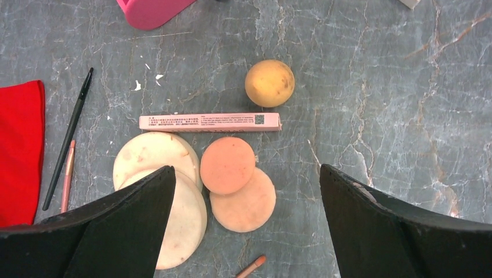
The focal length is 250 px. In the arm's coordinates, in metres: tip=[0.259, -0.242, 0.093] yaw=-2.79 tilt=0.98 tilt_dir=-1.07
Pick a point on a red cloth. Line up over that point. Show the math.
Red cloth: pixel (21, 97)
Where the gripper would land: (268, 167)
Error right in the image ≈ -0.275 m
Error up in the image ≈ 0.081 m
Image right, in the arm's axes = (cos(yaw), sin(yaw)) = (cos(-2.79), sin(-2.79)) = (-0.939, -0.344)
Image up, in the arm's axes = (-sin(yaw), cos(yaw)) = (0.344, -0.939)
Move = error right * image right + error up * image up = -0.275 * (-0.939, -0.344) + 0.081 * (0.344, -0.939) = (0.286, 0.019) m
Target = tip + move = (0.259, -0.242) + (0.286, 0.019) = (0.545, -0.223) m
Length of the move = sqrt(0.286^2 + 0.019^2) = 0.287 m
Already lined up (within 0.02 m)? 0.287 >= 0.02, so no
